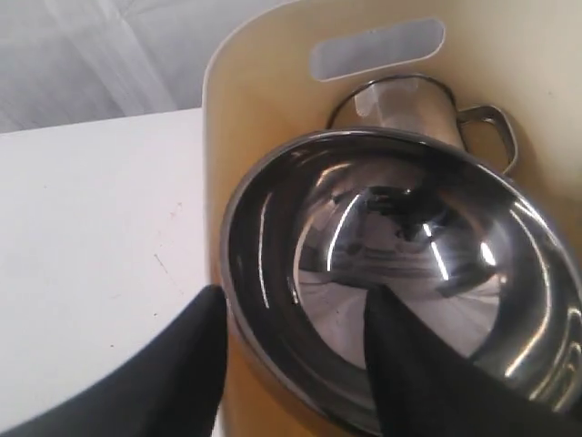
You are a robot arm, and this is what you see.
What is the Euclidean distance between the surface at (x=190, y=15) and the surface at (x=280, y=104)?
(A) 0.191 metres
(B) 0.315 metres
(A)
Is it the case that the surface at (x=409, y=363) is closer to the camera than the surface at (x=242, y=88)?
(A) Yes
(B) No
(A)
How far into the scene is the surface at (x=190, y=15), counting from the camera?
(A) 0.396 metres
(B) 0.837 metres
(A)
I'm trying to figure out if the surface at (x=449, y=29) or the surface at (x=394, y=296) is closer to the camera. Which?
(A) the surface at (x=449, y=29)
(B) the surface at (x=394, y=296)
(B)
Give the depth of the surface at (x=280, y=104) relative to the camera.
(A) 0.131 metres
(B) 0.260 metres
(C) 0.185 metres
(B)
